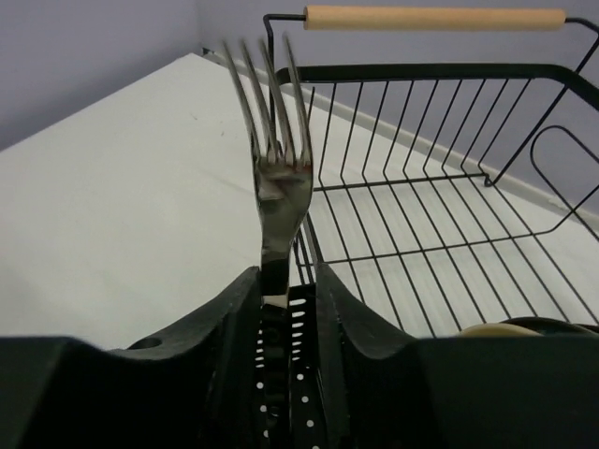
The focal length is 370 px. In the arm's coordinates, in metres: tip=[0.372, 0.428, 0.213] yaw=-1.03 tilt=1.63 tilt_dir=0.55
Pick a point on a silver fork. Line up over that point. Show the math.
Silver fork: pixel (273, 159)
Going straight down, the gripper lands at: (288, 274)
Offset right in the image ≈ -0.007 m
Offset up in the image ≈ 0.004 m
Image right, in the arm's axes = (cos(yaw), sin(yaw)) = (cos(-1.03), sin(-1.03)) = (0.515, -0.857)
Image up, in the arm's axes = (-sin(yaw), cos(yaw)) = (0.857, 0.515)
Move = offset right · image right + offset up · image up = -0.007 · (0.515, -0.857) + 0.004 · (0.857, 0.515) = (0.000, 0.008) m
Target = tip + move = (0.372, 0.428) + (0.000, 0.008) = (0.372, 0.436) m
Distance to move = √(0.000² + 0.008²) = 0.008 m
Already lined up (within 0.02 m)? 0.008 < 0.02, so yes
